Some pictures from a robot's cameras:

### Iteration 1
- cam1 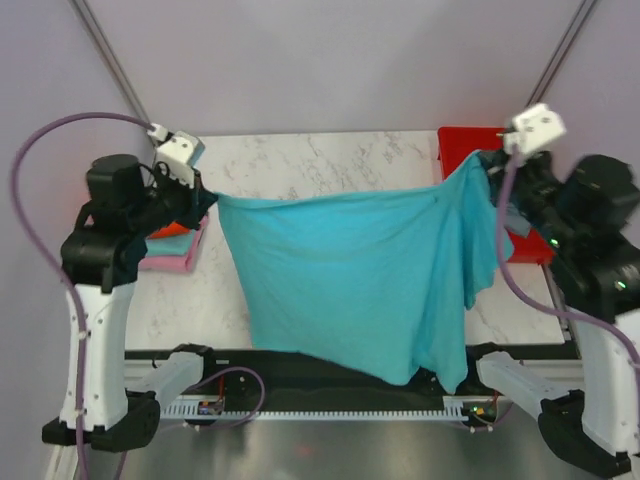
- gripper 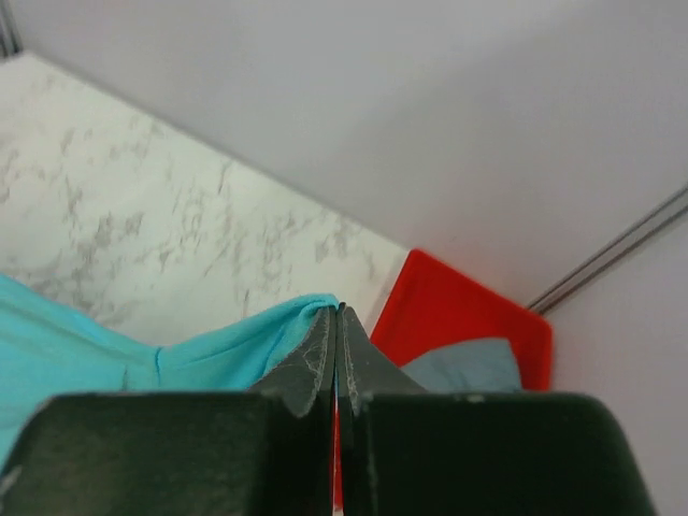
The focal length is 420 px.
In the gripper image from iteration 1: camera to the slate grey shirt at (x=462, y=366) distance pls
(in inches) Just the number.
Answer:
27.1
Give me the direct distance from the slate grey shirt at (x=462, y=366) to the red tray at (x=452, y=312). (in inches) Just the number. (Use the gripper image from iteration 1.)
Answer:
4.9

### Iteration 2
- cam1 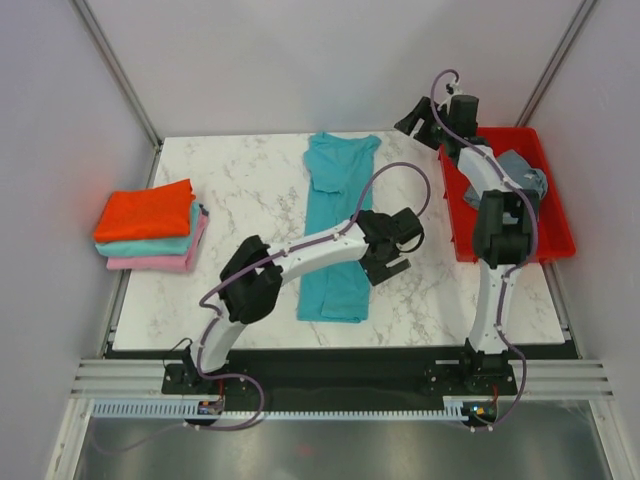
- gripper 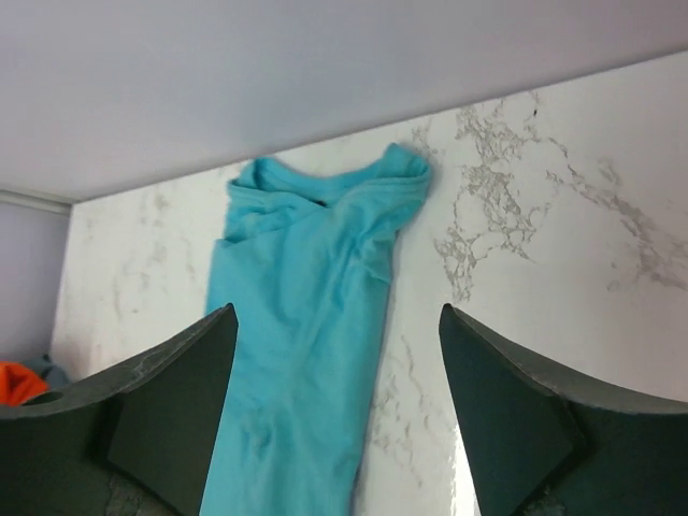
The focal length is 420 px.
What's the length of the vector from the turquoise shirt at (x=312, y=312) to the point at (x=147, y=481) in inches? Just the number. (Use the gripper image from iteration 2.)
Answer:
10.2
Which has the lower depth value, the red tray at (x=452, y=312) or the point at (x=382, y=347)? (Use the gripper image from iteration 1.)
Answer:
point at (x=382, y=347)
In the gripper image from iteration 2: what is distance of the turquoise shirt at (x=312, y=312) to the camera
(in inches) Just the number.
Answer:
13.3
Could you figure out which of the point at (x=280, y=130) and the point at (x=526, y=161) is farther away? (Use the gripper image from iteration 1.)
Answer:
point at (x=280, y=130)
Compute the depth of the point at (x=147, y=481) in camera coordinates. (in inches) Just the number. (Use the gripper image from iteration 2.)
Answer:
3.2
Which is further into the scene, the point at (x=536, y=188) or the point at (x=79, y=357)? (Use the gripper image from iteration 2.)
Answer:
point at (x=79, y=357)
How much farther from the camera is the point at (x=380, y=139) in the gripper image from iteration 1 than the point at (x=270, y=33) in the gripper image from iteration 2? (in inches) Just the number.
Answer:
18.5
